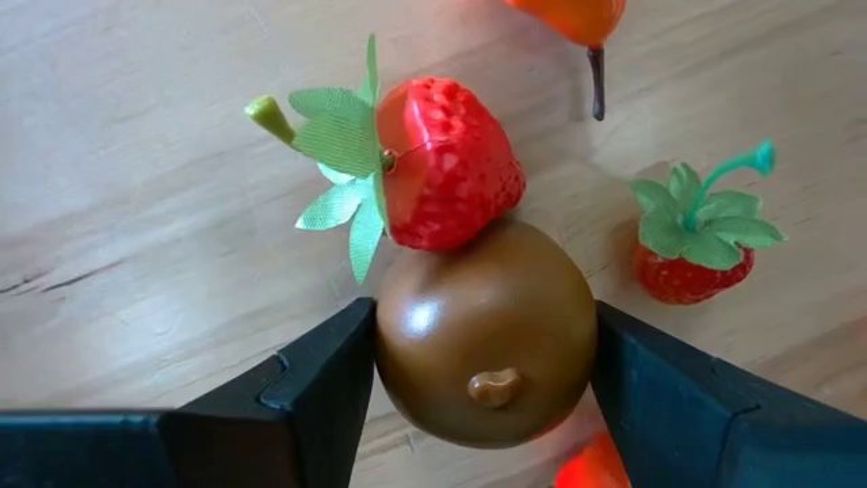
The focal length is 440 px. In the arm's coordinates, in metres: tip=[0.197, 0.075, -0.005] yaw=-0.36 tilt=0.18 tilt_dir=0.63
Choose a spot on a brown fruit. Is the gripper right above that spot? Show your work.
Brown fruit: pixel (487, 332)
Going straight down, the gripper lands at: (476, 324)
Gap right in the picture ~ -0.003 m
Gap up in the picture ~ 0.010 m
Picture right, in the arm's axes = (cos(yaw), sin(yaw)) = (cos(-0.36), sin(-0.36)) = (0.936, -0.352)
Picture up, in the arm's axes = (-sin(yaw), cos(yaw)) = (0.352, 0.936)
Move = gap right * picture right + gap up * picture up = -0.003 * (0.936, -0.352) + 0.010 * (0.352, 0.936) = (0.001, 0.010) m
Target = tip + move = (0.197, 0.075) + (0.001, 0.010) = (0.198, 0.085) m
Distance to move = sqrt(0.001**2 + 0.010**2) = 0.010 m
Lined up (within 0.02 m)? 0.010 < 0.02, so yes
